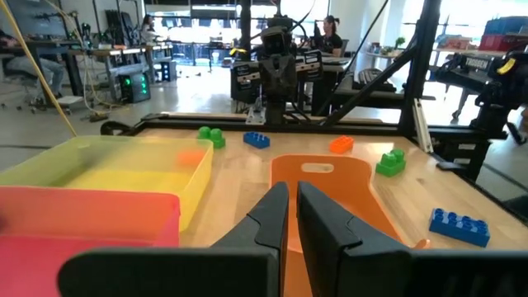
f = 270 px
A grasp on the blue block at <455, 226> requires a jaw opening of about 33 mm.
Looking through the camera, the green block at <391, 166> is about 512 mm away.
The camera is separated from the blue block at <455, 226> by 346 mm.
